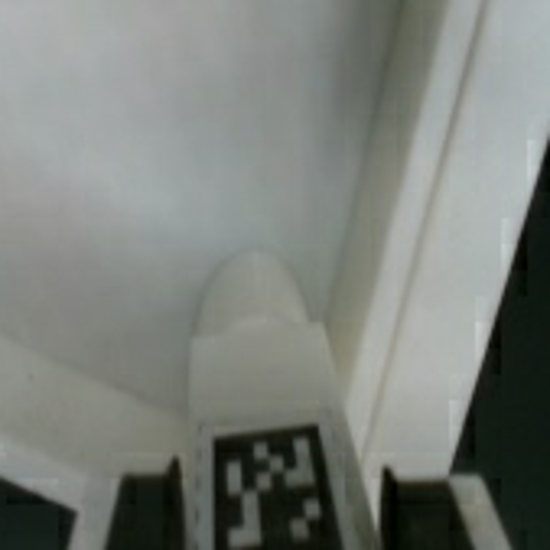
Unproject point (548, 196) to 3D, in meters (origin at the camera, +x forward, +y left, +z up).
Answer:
(0.146, -0.075, 0.012)

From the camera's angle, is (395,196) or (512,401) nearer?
(395,196)

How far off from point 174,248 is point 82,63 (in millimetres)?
35

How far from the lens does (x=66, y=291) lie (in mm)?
138

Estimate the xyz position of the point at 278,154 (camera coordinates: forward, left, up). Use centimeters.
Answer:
(13.5, -0.1, 1.8)

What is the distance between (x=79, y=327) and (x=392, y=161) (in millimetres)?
87

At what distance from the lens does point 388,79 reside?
0.130 meters

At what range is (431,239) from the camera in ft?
0.378

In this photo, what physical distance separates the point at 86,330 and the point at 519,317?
0.123m

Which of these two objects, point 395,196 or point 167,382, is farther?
point 167,382

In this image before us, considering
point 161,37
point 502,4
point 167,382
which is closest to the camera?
point 502,4

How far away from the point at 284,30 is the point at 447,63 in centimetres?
4.0

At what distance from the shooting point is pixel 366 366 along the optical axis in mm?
120

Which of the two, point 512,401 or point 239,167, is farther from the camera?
point 512,401

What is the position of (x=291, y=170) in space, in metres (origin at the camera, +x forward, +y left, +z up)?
(0.137, -0.004, 0.016)

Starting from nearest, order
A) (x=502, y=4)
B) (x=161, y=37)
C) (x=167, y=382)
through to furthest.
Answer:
(x=502, y=4), (x=161, y=37), (x=167, y=382)

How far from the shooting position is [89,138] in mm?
130

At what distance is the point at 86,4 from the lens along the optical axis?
0.122m

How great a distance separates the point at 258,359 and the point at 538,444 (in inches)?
4.14

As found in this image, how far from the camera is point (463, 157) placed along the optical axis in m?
0.112

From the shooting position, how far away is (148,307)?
0.141 metres

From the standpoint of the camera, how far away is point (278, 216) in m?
0.139
